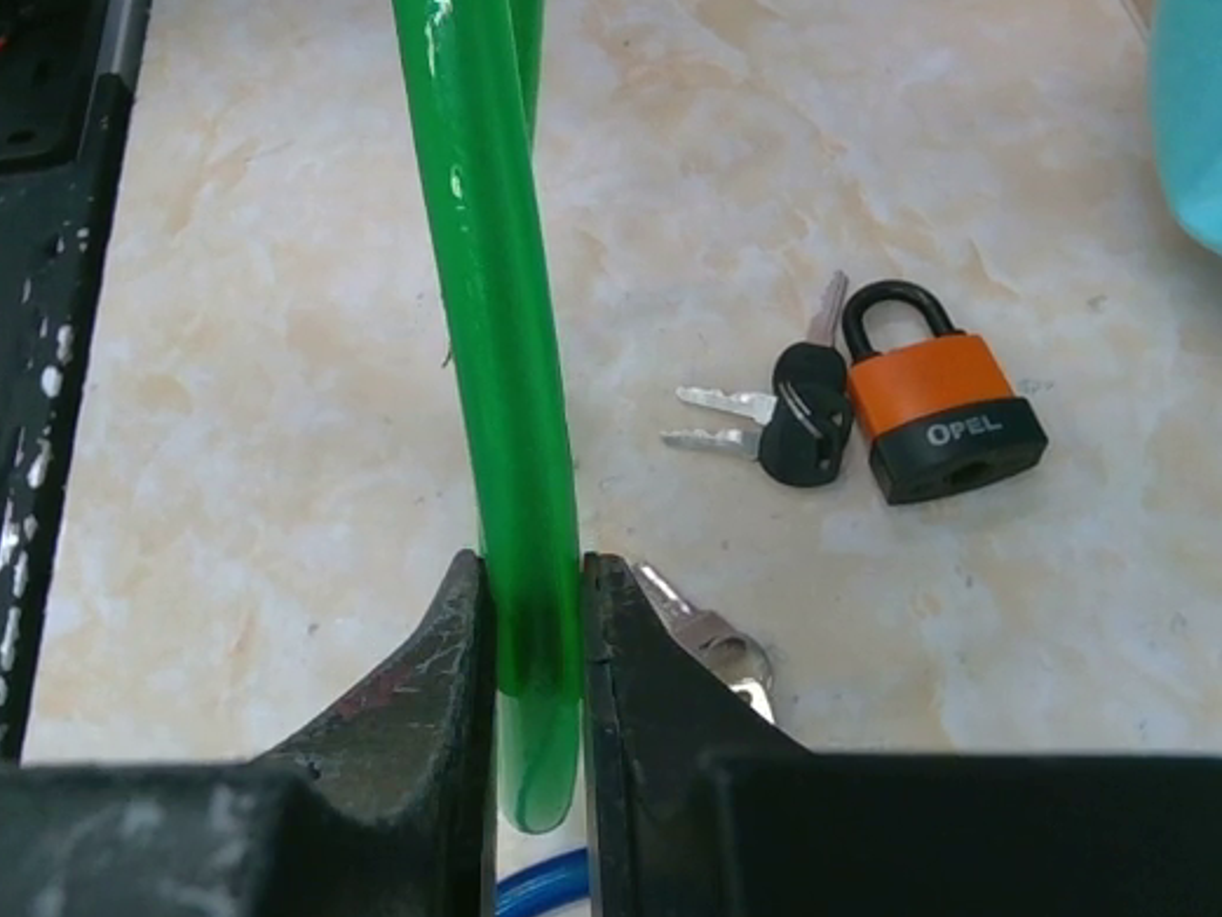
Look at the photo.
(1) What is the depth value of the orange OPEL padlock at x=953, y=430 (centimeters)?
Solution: 28.0 cm
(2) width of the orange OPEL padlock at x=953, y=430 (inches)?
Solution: 1.6 in
